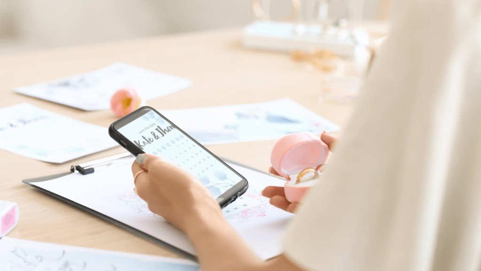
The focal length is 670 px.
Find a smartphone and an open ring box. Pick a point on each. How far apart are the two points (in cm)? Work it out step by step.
Smartphone: at (178, 151), depth ≈ 67.7 cm
Open ring box: at (299, 162), depth ≈ 66.0 cm
Difference in the image plane ≈ 12.2 cm
Depth difference = 67.7 - 66.0 = 1.7 cm
Straight-line distance = √(difference in the image plane² + depth difference²) = √(12.2² + 1.7²) = 12.3 cm
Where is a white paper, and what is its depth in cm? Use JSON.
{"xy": [139, 217], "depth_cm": 63.9}
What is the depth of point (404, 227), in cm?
45.8
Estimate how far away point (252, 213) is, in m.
0.656
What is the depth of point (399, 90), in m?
0.461
